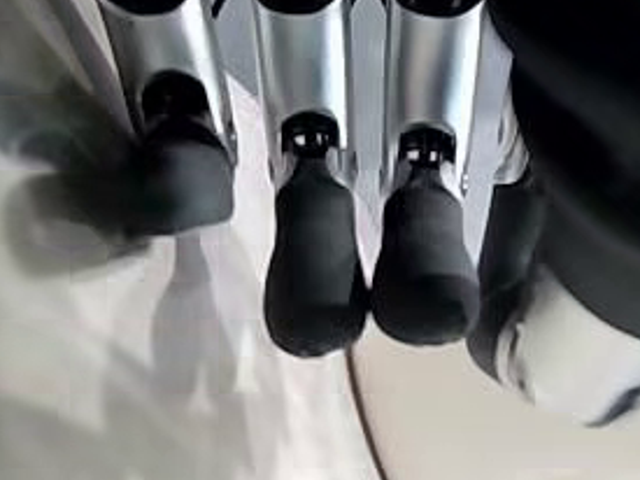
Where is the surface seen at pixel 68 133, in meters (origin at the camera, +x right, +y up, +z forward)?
(-0.039, 0.016, 0.117)

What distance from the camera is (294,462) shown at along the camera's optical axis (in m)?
0.17

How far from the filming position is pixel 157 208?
125 millimetres

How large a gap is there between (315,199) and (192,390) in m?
0.04

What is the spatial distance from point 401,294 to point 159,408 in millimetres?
43

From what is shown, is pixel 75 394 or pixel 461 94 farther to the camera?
pixel 461 94

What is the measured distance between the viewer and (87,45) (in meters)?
0.13

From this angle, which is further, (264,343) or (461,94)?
(264,343)

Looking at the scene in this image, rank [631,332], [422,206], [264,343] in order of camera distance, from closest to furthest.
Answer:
[631,332]
[422,206]
[264,343]

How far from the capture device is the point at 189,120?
0.12m

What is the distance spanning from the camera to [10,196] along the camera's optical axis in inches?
3.93

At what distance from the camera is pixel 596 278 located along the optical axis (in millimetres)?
79

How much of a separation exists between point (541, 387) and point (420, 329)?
21mm

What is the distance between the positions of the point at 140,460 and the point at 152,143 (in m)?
0.05

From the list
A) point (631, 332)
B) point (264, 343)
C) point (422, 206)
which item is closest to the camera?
point (631, 332)

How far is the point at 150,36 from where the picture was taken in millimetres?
115

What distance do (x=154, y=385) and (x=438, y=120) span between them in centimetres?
6.7

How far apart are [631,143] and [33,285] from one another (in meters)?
0.08

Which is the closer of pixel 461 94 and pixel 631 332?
pixel 631 332

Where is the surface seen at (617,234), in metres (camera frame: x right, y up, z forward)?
(0.030, 0.001, 0.071)

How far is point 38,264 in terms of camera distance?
101 millimetres

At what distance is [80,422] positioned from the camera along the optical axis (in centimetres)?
9.9

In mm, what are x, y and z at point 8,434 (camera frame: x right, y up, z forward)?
(-35, -22, 86)
